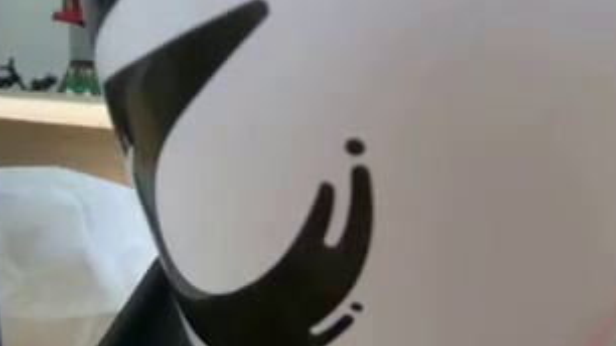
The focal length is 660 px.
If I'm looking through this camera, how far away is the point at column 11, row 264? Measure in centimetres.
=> about 40.8 centimetres
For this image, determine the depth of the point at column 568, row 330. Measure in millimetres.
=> about 61 millimetres
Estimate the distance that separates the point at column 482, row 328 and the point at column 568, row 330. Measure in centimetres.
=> about 0.9 centimetres
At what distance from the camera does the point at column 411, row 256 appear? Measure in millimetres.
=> about 57 millimetres
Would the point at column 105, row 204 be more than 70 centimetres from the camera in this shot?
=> no
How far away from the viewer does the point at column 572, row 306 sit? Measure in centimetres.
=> about 5.9 centimetres
